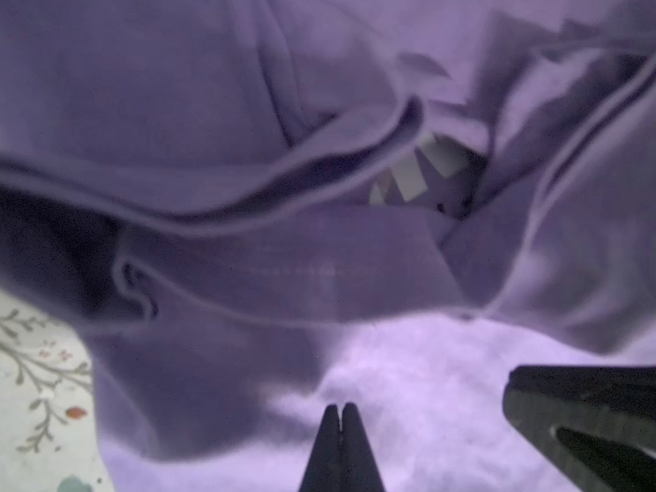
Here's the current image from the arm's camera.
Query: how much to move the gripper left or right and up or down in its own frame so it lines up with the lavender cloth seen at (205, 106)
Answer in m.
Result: 0.034 metres to the left / 0.081 metres up.
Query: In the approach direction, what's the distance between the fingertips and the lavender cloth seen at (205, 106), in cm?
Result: 2.8 centimetres.
